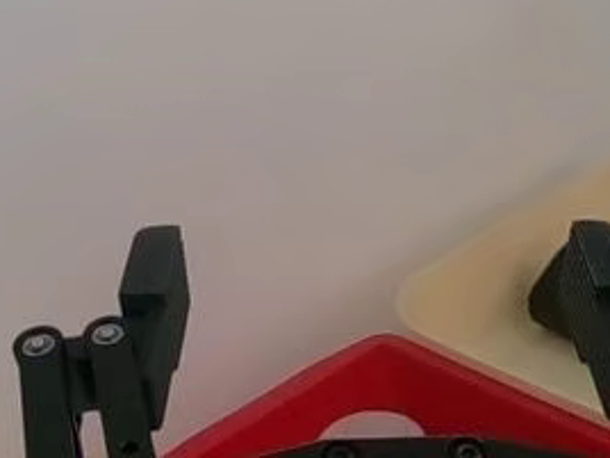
Let me know whether the spot at x=299, y=96 is farther from the camera than 40 in.
Answer:
No
how far is it the spot at x=356, y=42 to the spot at x=267, y=42
Answer in inches. Round it.
Answer:
Just about 3 in.
Tell me how far into the scene the spot at x=149, y=17 sits, measured from the camera. Answer in inches. Round it.
Answer:
Around 18 in.
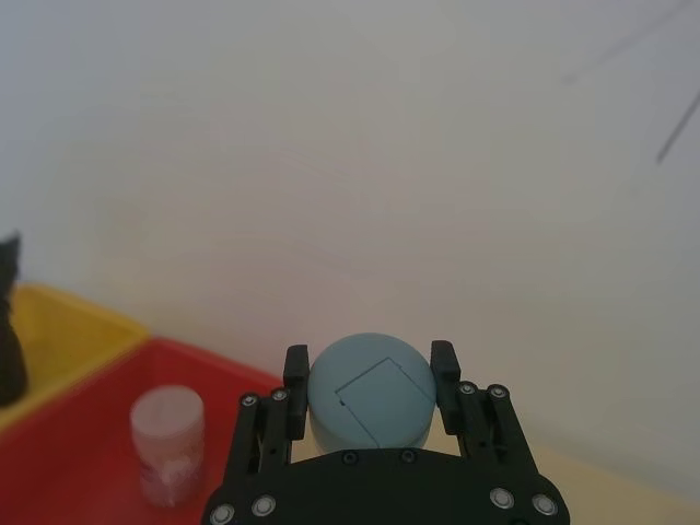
Let me know whether the spot at x=512, y=55 is farther from the camera than 26 in.
Answer:
No
how far is it the spot at x=397, y=214 to the spot at x=512, y=55
Answer in inches. Round it.
Answer:
Just about 6 in.
Tell me how far into the scene the spot at x=648, y=463 sits, measured from the camera. Answer in inches. Round it.
Answer:
Around 14 in.
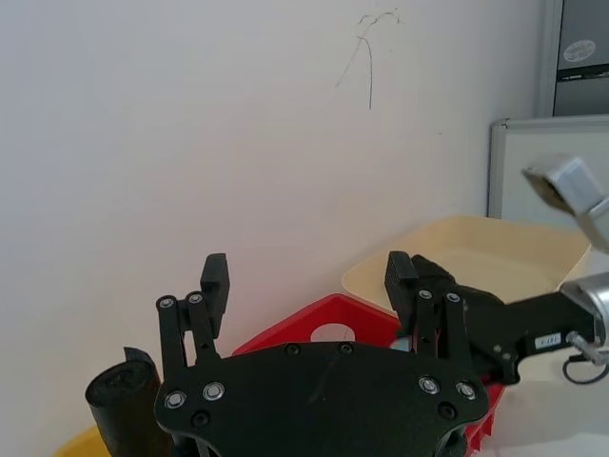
Let me know whether the spot at x=146, y=228 is farther from the camera than 40 in.
Answer:
No
how far is it the spot at x=299, y=230 to the spot at x=422, y=233
Answer in inches. Round it.
Answer:
Just about 12 in.
Tell me how far into the scene the spot at x=422, y=233 sits, measured from the camera. Answer in inches. Round it.
Answer:
Around 30 in.
